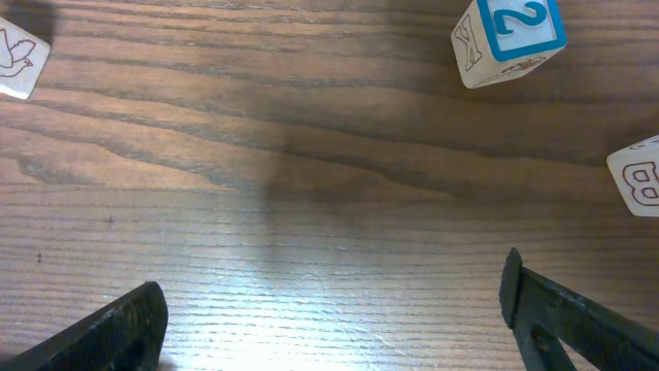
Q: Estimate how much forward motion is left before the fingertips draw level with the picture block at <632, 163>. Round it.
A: 0.06 m.
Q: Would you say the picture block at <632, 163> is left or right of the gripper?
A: Right.
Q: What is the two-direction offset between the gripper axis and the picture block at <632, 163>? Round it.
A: Right: 0.13 m and up: 0.02 m.
